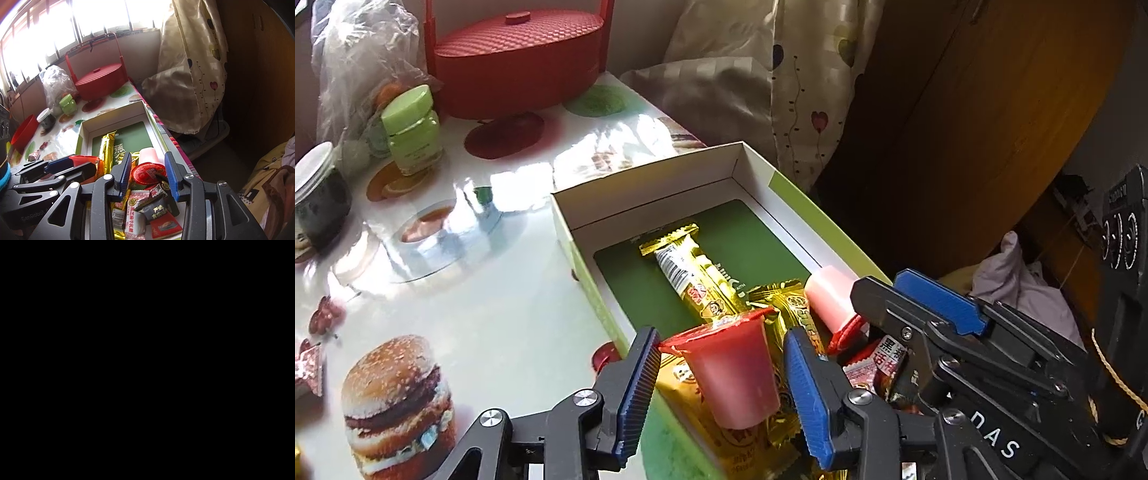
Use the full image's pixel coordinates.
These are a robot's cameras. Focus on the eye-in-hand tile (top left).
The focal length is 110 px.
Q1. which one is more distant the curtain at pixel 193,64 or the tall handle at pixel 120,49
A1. The tall handle sits farther back.

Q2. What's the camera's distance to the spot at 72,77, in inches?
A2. Roughly 14.8 in from the viewpoint.

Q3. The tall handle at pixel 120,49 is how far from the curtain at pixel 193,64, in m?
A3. Approximately 0.375 m.

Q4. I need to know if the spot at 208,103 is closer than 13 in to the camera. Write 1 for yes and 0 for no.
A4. 0

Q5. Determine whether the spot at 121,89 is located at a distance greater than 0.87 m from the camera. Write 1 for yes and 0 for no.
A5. 0

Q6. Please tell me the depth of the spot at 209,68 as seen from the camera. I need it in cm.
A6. It's 39.2 cm away.

